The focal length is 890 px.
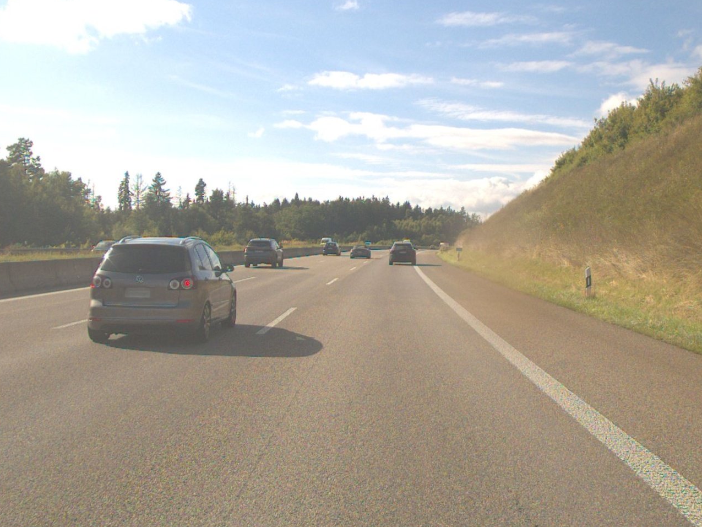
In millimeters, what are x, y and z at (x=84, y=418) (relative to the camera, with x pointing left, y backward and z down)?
(2292, -7832, 1272)

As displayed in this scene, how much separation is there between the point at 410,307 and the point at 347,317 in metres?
3.15

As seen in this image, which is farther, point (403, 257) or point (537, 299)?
point (403, 257)

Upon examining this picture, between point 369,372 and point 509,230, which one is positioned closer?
point 369,372

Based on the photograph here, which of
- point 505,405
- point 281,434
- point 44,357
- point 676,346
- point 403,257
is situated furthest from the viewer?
point 403,257

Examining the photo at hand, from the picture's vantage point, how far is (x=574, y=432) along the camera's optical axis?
7329 millimetres

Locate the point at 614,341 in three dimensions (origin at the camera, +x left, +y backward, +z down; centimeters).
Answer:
(-428, -1429, 121)

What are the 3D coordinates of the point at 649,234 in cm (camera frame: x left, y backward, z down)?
(-996, -2922, -91)

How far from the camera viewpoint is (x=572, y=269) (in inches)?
1528

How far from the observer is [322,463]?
250 inches

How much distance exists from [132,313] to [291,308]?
377 inches

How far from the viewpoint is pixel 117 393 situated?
30.3 ft

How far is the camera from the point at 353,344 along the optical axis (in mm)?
13777

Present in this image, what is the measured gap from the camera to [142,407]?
839 cm

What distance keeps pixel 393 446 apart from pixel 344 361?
4.90 meters

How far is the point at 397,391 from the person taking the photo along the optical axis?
368 inches

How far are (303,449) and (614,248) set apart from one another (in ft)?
90.0

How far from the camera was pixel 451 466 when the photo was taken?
616 centimetres

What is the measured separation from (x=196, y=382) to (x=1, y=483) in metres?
4.06

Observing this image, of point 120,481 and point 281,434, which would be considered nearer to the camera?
point 120,481

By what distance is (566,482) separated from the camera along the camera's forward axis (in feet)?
19.0

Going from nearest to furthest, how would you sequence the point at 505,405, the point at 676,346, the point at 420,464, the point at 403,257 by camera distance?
the point at 420,464, the point at 505,405, the point at 676,346, the point at 403,257

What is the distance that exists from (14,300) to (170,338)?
12784mm
